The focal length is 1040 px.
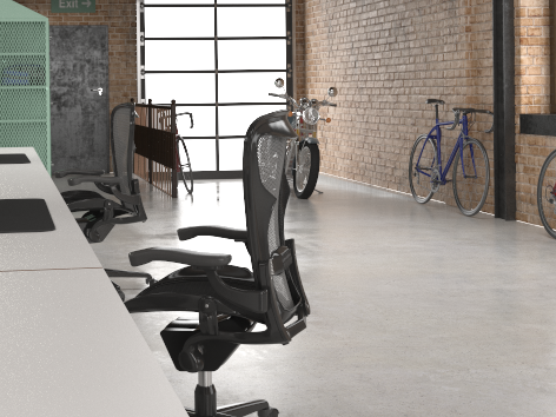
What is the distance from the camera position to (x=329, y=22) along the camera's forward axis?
14.0 m

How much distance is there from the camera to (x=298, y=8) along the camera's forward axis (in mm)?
15105

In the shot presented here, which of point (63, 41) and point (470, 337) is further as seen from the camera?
point (63, 41)

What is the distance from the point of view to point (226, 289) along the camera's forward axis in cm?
300

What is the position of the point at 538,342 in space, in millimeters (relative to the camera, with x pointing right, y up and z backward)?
(1152, -586, -4927)

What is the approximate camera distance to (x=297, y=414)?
3803 mm

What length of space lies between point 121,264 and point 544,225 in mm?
3355

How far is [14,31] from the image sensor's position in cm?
962

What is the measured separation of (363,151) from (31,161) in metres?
7.74

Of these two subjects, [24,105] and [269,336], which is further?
[24,105]

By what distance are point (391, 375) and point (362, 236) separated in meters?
4.01

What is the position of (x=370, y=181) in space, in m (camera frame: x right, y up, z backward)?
(1.09, 0.33, -12.74)

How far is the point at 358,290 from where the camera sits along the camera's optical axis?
6.10 m

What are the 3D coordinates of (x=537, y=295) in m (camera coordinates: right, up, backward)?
(1.41, -0.46, -6.02)

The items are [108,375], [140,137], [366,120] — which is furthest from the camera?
[140,137]

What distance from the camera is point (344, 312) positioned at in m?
5.50

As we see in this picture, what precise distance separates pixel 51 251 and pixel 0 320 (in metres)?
0.74

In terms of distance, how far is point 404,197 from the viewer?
37.3 feet

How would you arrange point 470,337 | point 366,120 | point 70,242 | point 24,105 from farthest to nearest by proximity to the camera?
1. point 366,120
2. point 24,105
3. point 470,337
4. point 70,242

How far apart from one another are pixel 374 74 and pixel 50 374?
1128cm

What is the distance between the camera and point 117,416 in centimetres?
121

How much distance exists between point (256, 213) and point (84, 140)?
38.7ft
